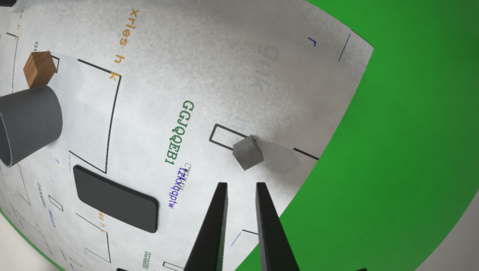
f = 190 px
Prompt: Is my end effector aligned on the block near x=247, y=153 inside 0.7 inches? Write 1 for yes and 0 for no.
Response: 1

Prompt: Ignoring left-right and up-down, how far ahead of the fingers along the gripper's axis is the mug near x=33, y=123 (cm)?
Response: 3.6 centimeters

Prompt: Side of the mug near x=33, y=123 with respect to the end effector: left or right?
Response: left

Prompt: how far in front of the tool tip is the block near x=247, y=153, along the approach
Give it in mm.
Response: 70 millimeters

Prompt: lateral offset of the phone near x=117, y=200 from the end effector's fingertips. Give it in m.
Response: left: 0.180 meters

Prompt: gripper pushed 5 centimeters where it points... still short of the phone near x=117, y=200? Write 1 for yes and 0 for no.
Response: 1

